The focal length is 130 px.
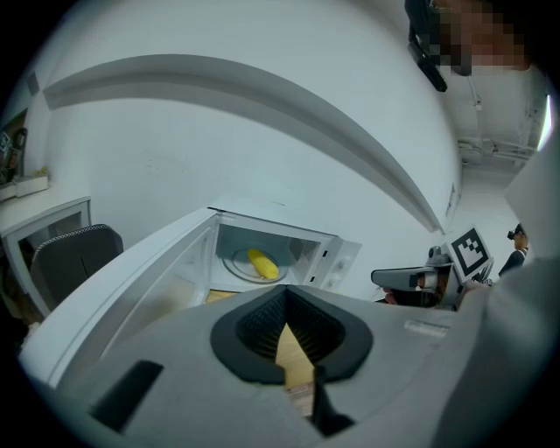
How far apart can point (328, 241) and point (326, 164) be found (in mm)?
500

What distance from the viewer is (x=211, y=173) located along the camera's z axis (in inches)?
21.69

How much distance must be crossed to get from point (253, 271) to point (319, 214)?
0.515 metres

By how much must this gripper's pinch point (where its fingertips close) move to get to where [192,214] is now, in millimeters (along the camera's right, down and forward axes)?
(-161, -66, 88)

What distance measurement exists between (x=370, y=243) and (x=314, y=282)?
85.7cm

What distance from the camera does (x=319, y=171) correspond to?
0.688 m

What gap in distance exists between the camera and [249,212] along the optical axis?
31.9 cm

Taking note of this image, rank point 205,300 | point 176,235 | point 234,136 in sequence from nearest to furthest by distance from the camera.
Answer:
1. point 176,235
2. point 205,300
3. point 234,136

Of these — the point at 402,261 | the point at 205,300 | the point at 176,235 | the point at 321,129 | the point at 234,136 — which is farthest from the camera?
the point at 402,261

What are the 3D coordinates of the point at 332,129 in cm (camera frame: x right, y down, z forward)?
(28.6, -52.4, 63.2)

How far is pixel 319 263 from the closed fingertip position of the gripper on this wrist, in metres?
0.325

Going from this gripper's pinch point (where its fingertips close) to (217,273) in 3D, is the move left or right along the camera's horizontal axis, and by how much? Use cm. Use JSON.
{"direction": "left", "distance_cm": 20.4}

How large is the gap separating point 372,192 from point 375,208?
0.456 ft

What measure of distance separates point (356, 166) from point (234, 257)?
0.854 m

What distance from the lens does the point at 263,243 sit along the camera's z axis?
607 mm

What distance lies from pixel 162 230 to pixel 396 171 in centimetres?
120.4

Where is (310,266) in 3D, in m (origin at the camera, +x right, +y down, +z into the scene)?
(0.087, 0.139, 0.399)

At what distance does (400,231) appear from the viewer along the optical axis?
109.9cm

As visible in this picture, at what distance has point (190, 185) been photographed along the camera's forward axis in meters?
0.537

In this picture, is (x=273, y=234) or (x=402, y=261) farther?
(x=402, y=261)

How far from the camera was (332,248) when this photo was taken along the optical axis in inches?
15.09

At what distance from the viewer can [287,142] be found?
59.7 centimetres

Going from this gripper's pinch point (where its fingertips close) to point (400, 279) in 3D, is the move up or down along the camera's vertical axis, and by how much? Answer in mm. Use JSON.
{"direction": "down", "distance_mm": 33}

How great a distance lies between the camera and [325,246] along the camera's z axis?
38.4 centimetres

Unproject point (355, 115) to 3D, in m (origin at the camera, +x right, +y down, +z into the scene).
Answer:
(0.348, -0.511, 0.477)

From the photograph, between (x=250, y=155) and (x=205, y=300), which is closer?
(x=205, y=300)

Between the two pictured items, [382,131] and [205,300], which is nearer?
[205,300]
